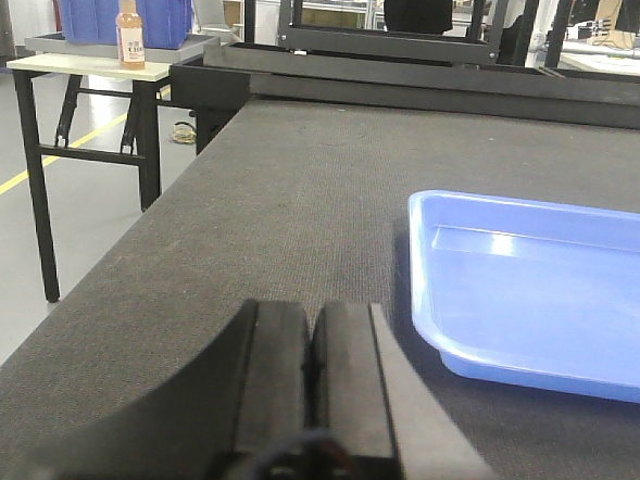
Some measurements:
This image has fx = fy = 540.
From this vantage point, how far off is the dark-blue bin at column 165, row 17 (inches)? 53.3 in
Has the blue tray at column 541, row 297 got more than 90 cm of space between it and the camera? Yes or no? no
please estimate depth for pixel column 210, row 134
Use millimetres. 1434 mm
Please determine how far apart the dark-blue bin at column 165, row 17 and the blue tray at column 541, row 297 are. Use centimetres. 125.0 cm
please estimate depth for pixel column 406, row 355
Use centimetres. 35.1 cm
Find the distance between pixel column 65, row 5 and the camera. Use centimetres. 133.5 cm
